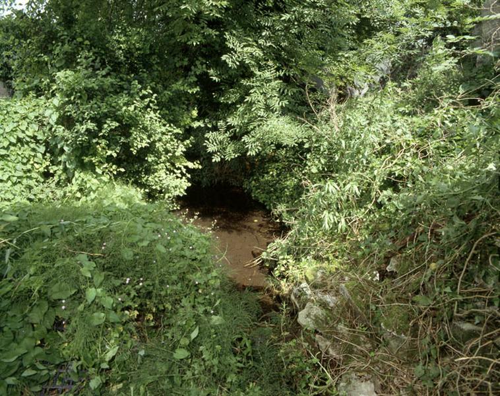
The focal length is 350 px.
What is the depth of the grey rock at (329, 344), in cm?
290.8
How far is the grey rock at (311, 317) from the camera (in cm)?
317.0
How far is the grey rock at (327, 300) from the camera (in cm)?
327.9
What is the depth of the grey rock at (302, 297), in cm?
360.5
